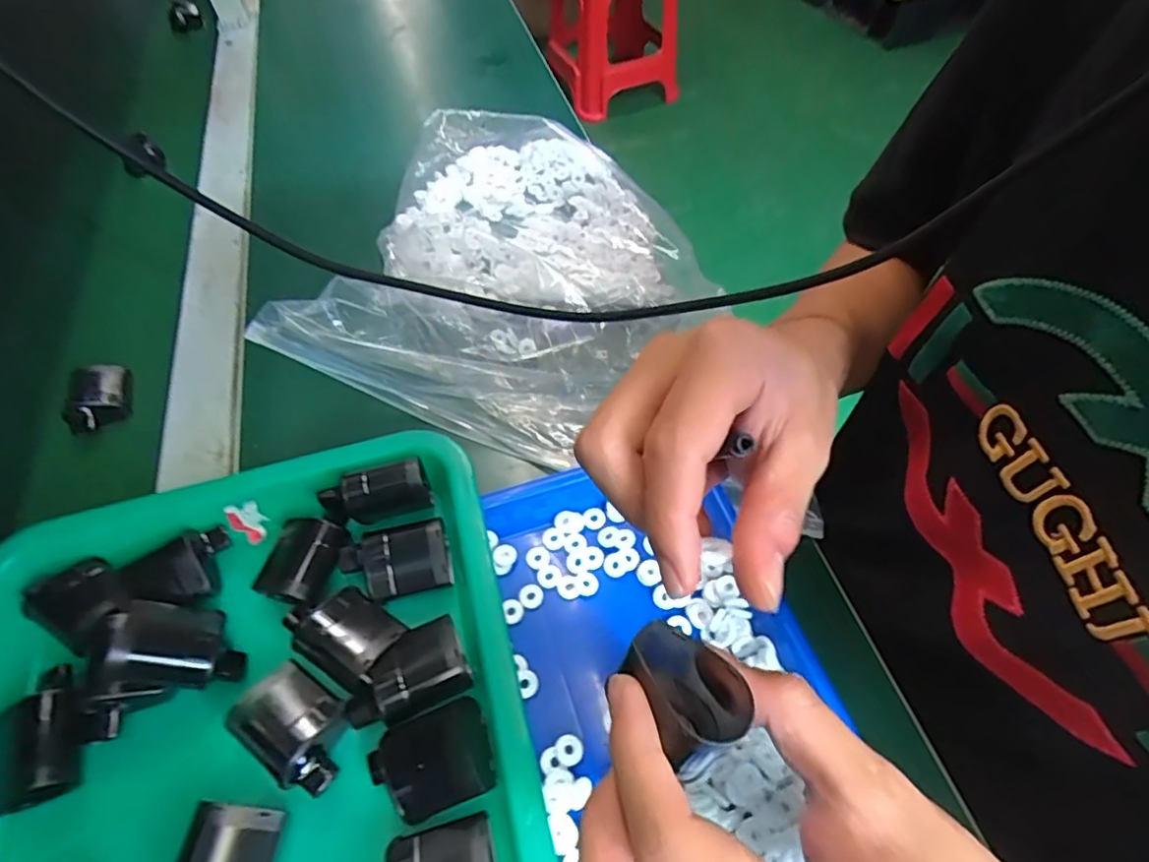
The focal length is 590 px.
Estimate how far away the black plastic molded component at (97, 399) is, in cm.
43.0
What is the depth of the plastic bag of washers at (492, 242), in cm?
47.4
